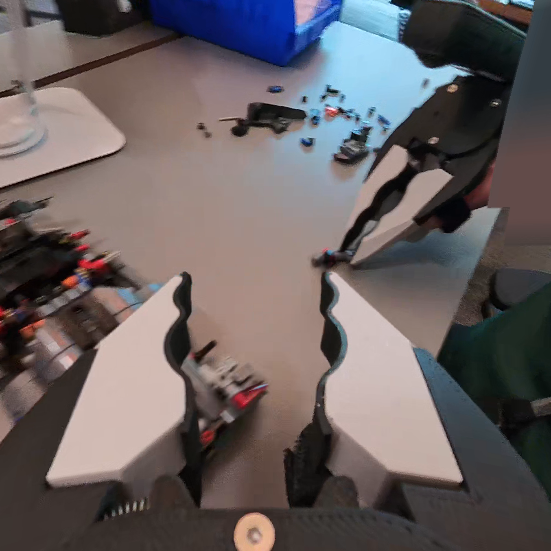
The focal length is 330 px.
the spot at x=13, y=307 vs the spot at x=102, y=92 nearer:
spot at x=13, y=307
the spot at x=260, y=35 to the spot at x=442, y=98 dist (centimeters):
40.5
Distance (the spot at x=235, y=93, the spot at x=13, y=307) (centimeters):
43.0
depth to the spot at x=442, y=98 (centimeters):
28.8
